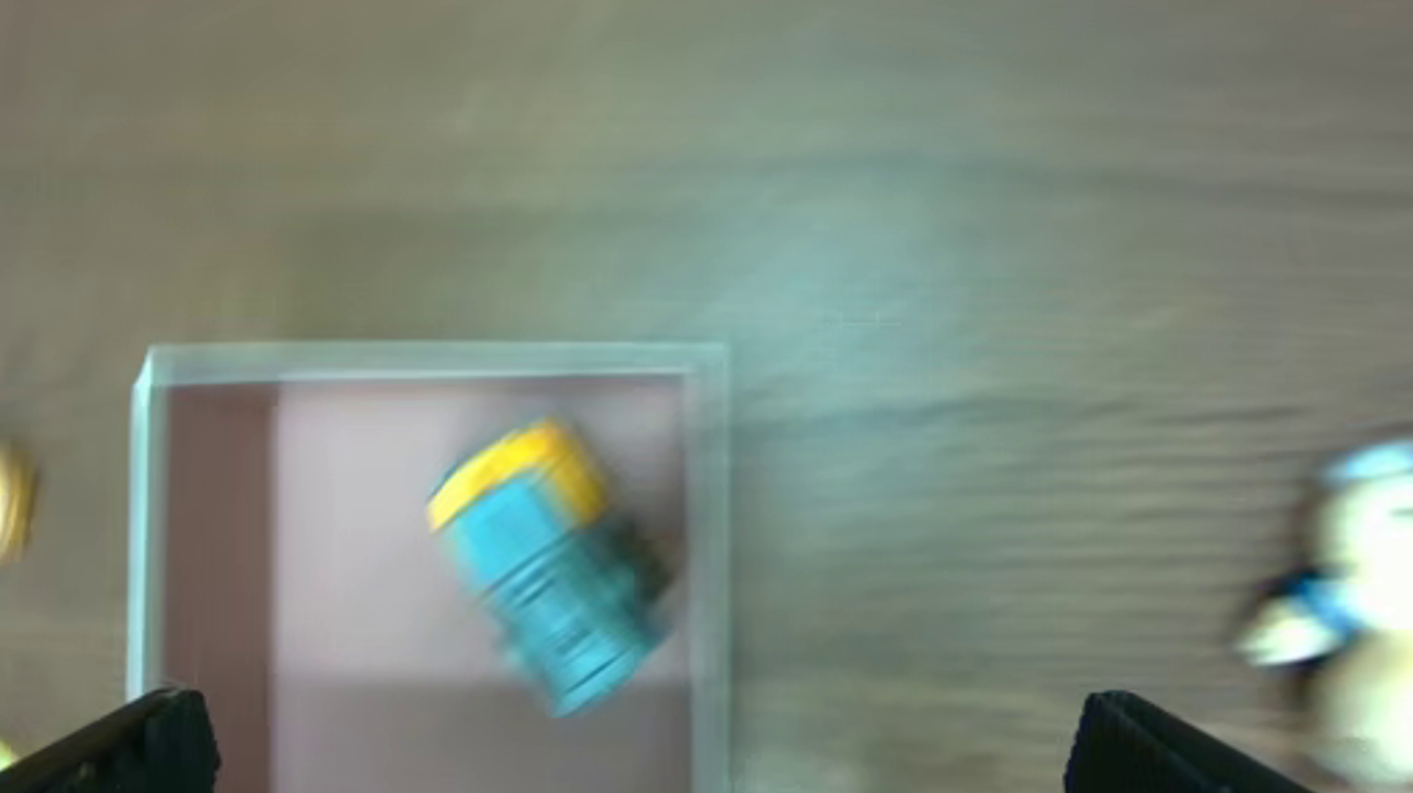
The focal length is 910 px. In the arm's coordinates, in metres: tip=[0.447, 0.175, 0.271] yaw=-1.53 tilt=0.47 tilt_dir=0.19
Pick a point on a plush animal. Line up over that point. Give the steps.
Plush animal: pixel (1403, 607)
Going straight down, the gripper lands at: (681, 525)
Offset right in the image ≈ 0.243 m
Offset up in the image ≈ -0.020 m
Image right, in the arm's axes = (cos(yaw), sin(yaw)) = (cos(-1.53), sin(-1.53)) = (0.041, -0.999)
Image up, in the arm's axes = (-sin(yaw), cos(yaw)) = (0.999, 0.041)
Move = offset right × image right + offset up × image up = 0.243 × (0.041, -0.999) + (-0.020) × (0.999, 0.041) = (-0.010, -0.244) m
Goal = tip + move = (0.447, 0.175) + (-0.010, -0.244) = (0.437, -0.069) m
Length of the move = √((-0.010)² + (-0.244)²) = 0.244 m
Already lined up (within 0.02 m)? 0.244 ≥ 0.02, so no
